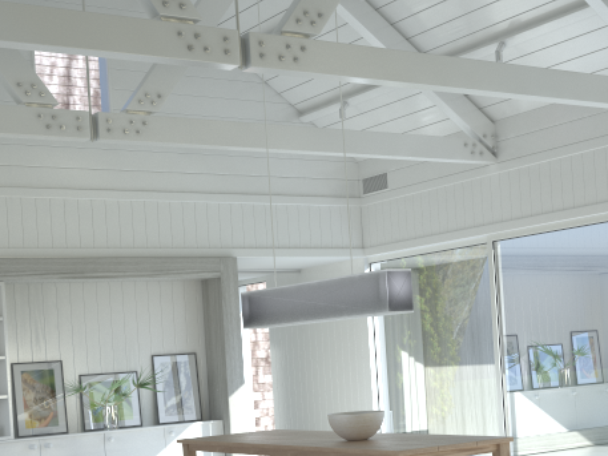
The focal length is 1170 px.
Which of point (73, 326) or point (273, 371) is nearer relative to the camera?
point (73, 326)

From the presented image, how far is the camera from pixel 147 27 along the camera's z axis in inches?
267

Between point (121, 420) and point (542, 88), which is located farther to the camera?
point (121, 420)

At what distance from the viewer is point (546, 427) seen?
10.6m

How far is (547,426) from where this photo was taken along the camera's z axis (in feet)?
34.6

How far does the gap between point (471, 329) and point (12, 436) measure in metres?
4.49

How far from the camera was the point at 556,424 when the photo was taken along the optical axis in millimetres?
10446

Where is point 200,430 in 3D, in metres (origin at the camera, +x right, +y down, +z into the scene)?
(-1.05, 2.04, 11.76)

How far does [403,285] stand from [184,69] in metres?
3.01

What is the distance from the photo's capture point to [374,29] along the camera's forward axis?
1057 cm

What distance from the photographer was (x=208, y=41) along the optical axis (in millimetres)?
6968

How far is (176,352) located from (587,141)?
15.3 ft

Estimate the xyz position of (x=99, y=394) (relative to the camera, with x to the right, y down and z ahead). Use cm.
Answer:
(-201, 163, 1153)

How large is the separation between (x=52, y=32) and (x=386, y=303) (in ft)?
8.45

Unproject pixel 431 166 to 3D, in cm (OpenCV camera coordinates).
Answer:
(130, -62, 1201)

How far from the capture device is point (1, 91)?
36.4 feet

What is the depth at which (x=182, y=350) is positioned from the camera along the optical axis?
39.7 feet

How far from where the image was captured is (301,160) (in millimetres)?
12738

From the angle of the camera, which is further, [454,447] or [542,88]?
[542,88]

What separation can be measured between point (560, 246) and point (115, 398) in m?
4.45

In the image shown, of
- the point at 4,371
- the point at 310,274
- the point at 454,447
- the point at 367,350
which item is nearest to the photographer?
the point at 454,447

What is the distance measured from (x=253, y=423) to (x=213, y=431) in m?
3.72

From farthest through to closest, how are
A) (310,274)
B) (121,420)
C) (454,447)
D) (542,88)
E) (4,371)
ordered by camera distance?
(310,274) → (121,420) → (4,371) → (542,88) → (454,447)
